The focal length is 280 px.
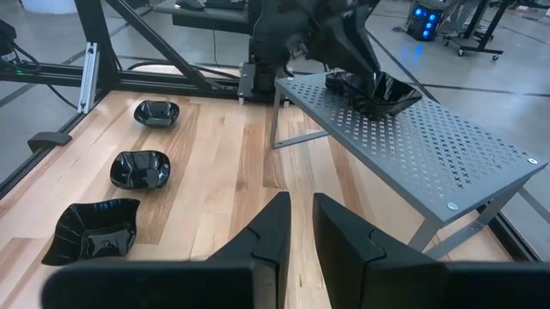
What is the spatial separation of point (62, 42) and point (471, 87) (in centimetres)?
476.8

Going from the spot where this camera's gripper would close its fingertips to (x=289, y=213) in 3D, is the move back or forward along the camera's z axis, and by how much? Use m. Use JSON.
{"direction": "back", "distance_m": 0.023}

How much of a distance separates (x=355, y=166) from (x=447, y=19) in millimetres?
5204

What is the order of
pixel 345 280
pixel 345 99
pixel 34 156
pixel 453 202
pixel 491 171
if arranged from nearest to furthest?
pixel 345 280 → pixel 453 202 → pixel 491 171 → pixel 345 99 → pixel 34 156

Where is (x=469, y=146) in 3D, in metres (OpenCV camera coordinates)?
(0.249, -0.015, 0.355)

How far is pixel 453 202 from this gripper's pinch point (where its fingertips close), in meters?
0.231

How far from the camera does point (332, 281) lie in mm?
82

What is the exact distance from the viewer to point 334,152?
550mm

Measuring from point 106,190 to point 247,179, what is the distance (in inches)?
8.46

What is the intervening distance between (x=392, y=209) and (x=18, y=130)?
95.58 inches

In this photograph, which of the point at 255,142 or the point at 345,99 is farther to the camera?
the point at 255,142

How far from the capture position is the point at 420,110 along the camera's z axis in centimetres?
42.4

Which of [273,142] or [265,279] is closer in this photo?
[265,279]

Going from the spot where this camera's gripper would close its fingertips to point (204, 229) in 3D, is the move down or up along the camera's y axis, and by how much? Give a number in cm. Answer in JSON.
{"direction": "down", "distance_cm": 8.0}

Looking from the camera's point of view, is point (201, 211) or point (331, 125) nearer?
point (331, 125)

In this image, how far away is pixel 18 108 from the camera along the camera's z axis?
6.881 feet

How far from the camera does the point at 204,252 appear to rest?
1.165 feet

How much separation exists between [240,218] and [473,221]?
36.6 cm

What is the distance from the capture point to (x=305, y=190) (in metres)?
0.460

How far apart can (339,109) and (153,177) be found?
0.289m

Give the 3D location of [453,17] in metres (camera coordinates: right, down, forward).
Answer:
(2.848, -2.253, 4.420)

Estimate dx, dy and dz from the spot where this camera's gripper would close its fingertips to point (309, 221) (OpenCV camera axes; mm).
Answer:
(40, 75, 300)

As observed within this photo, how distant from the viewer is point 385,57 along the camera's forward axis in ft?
12.405

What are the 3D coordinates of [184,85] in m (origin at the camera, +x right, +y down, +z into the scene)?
(-0.224, -0.179, 0.684)

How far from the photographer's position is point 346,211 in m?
0.088

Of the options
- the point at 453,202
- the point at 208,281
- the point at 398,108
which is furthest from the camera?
the point at 398,108

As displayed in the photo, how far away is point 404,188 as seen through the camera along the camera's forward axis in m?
0.280
